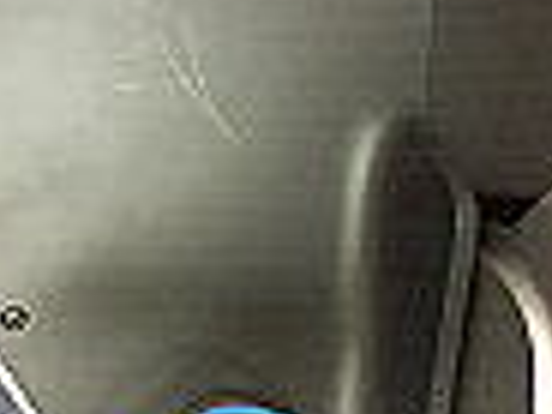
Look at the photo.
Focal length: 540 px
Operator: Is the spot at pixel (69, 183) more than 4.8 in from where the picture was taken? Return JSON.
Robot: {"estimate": true}
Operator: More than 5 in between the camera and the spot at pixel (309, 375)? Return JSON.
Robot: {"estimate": true}
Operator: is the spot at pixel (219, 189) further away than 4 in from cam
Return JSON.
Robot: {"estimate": true}
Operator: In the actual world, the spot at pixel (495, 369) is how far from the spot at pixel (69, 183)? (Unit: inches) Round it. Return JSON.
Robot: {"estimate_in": 8}
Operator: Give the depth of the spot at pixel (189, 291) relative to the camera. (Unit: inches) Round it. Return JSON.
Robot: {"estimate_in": 10}
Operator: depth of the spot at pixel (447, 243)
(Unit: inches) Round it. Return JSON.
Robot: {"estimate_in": 9}
